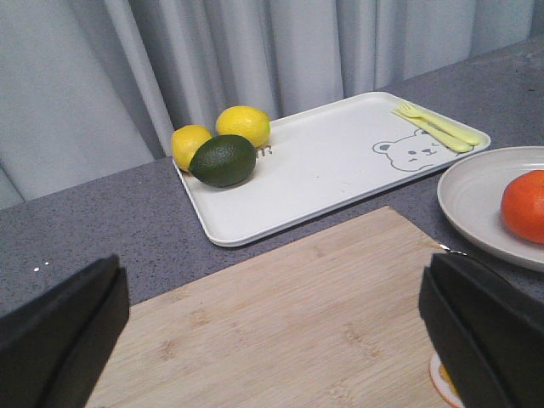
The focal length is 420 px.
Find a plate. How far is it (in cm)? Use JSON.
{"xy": [473, 184], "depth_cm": 46.2}
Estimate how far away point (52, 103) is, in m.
0.558
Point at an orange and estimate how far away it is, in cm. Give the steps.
Pixel: (522, 204)
Edges: (522, 175), (522, 237)
Size in the image = 237 - 175 = 62 px
Real size ~ 5.6 cm
Distance = focal length * real size / size in the image = 420 * 5.6 / 62 = 37.9 cm
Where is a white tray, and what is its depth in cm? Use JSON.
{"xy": [333, 155], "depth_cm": 57.3}
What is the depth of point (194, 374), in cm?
30.6
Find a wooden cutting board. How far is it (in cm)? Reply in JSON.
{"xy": [310, 323], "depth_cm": 32.9}
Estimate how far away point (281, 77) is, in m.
0.720
